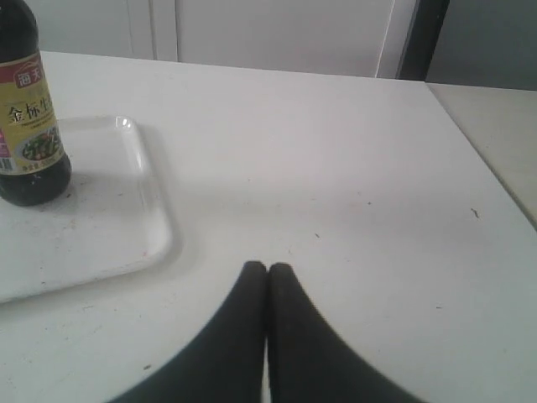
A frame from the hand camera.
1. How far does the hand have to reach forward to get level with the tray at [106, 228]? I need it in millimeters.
225
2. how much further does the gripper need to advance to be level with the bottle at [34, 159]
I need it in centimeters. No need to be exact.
23
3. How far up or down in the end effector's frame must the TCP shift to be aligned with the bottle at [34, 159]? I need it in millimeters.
down by 31
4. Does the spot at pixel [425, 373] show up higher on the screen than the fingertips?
no
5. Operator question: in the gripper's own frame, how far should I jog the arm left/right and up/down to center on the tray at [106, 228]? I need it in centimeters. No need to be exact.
left by 14 / down by 9
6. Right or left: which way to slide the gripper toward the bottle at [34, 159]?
left
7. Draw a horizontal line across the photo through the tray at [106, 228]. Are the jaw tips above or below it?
below
